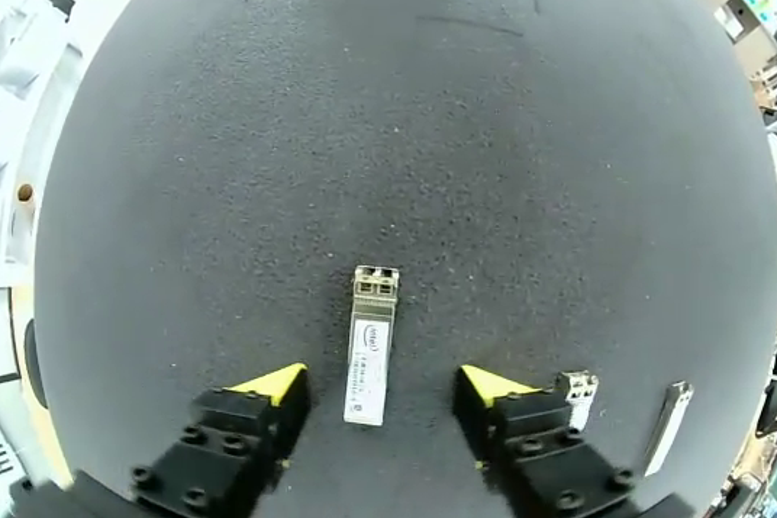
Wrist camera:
> Guess how far the table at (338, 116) is from the lens. Give it in centimeters.
11.2cm
> Find the true width of the optical module. Give it in centimeters.
1.4cm
> Looking at this photo, what's the depth of the optical module in centimeters?
9.9cm
